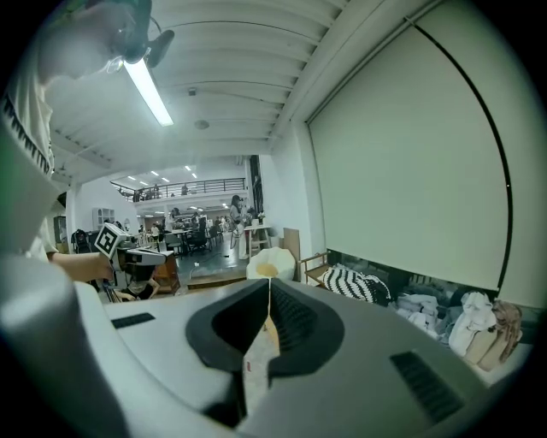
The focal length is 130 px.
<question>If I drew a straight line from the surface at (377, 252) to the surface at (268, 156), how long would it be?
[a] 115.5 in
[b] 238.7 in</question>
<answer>a</answer>
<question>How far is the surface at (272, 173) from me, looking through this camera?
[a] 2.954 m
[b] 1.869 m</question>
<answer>a</answer>
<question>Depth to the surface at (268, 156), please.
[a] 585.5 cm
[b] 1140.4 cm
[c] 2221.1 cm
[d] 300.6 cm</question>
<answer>d</answer>
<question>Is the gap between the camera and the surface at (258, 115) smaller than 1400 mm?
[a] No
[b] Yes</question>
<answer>a</answer>
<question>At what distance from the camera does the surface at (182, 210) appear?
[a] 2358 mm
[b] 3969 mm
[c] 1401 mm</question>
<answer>b</answer>
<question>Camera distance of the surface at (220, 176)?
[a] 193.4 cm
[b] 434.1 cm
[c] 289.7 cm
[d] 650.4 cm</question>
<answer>b</answer>
